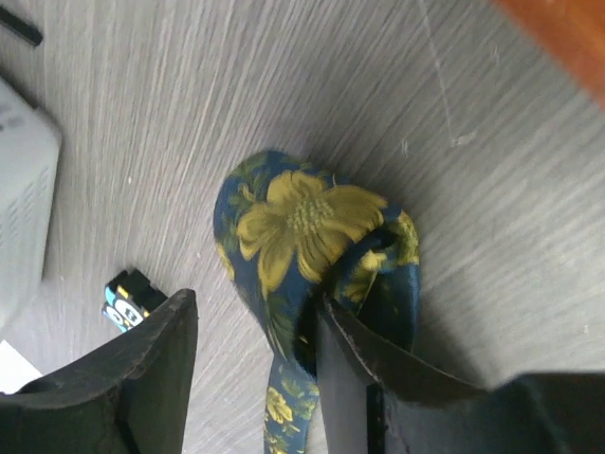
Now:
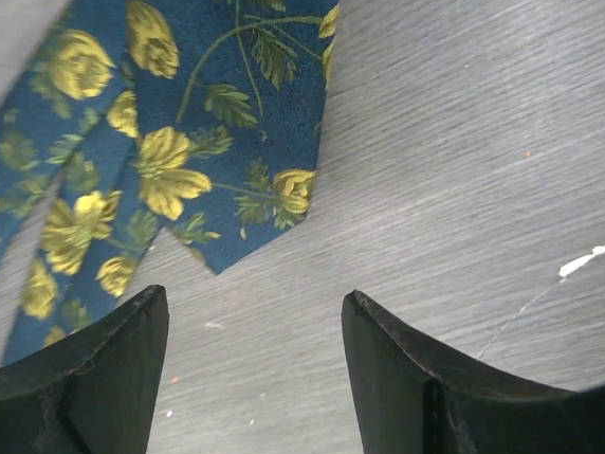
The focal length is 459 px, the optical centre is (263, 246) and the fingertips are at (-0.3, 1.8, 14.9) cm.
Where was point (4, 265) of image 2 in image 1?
[308, 442]
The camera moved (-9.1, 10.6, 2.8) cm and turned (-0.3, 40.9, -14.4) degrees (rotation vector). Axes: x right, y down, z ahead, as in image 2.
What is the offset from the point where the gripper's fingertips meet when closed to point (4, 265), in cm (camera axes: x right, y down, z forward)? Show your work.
Same point in image 1: (308, 442)
Lens distortion: small
With the camera's turn undone = (308, 442) rotated by (0.3, -40.9, 14.4) degrees = (-130, 448)
Disparity in y = 448 - 265 = 183 px
Pixels from centre = 448 - 246 = 202 px
Depth = (focal length * move down - pixels from centre * move ahead) / disparity = (459 * 10.6 - 202 * 2.8) / 183 = (4865.4 - 565.6) / 183 = 4299.8 / 183 = 23.5 cm
Right of the camera = (x - centre x) * depth / focal length = (4 - 263) * 23.5 / 459 = -13.3 cm
Down from the camera = (y - centre y) * depth / focal length = (265 - 246) * 23.5 / 459 = 1.0 cm
From the fingertips = (right, down, depth) - fingertips = (-13.3, 1.0, 23.5) - (-0.3, 1.8, 14.9) = (-13.0, -0.8, 8.6) cm
Is that point where the fingertips would close? no
